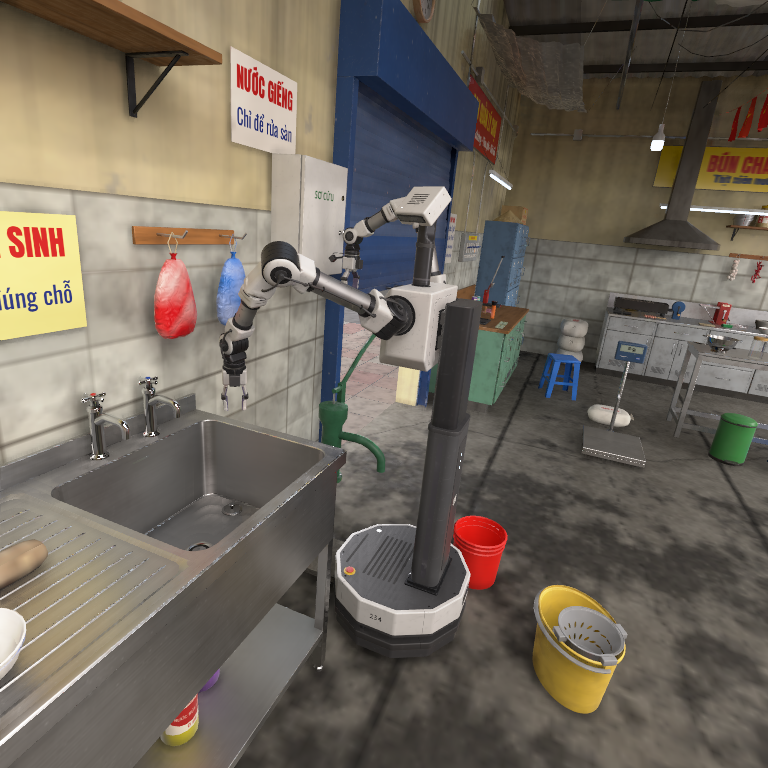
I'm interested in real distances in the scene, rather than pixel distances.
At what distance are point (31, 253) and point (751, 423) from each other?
459.2 centimetres

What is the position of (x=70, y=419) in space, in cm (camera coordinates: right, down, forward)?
(-85.0, 9.6, 130.3)

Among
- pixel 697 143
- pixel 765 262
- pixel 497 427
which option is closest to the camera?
pixel 497 427

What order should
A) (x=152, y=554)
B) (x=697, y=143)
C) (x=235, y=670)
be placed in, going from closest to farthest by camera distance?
(x=152, y=554), (x=235, y=670), (x=697, y=143)

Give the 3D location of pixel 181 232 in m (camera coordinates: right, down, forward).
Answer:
(-0.636, -0.476, 1.511)

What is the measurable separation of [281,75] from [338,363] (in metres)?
1.31

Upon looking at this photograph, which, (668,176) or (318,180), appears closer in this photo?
(318,180)

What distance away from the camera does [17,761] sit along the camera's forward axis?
66.2 centimetres

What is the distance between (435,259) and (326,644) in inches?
61.87

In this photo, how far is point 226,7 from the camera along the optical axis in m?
1.52

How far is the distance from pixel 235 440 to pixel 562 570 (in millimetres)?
1800

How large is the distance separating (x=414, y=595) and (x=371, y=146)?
219.2 cm

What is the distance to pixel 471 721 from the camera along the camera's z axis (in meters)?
1.65

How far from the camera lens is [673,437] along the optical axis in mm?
4352

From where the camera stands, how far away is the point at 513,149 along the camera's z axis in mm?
6519

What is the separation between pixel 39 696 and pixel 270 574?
1.898ft

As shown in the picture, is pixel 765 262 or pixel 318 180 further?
pixel 765 262

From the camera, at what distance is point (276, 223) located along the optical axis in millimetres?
1931

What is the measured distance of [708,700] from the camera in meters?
1.81

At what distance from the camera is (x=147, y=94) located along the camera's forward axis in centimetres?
125.3

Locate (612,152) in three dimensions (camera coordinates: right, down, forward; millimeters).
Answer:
(2899, -2937, 6101)

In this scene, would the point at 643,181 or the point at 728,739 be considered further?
the point at 643,181

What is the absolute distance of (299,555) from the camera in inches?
53.91
